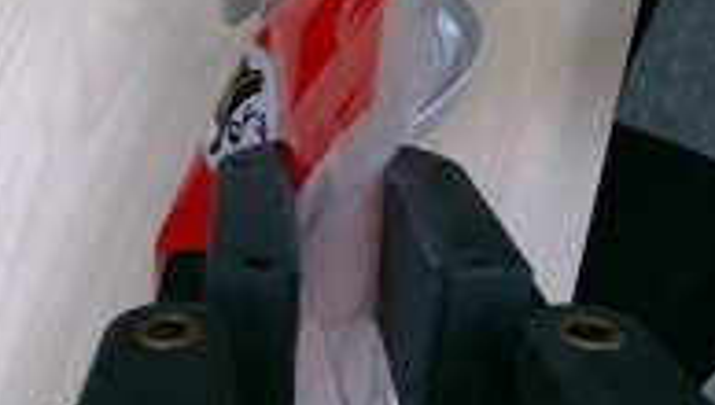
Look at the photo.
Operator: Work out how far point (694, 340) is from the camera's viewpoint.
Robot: about 45.5 centimeters
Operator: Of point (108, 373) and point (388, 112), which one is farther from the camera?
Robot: point (388, 112)
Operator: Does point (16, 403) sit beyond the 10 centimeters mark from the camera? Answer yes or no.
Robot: yes
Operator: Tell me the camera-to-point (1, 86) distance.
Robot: about 37.6 centimeters
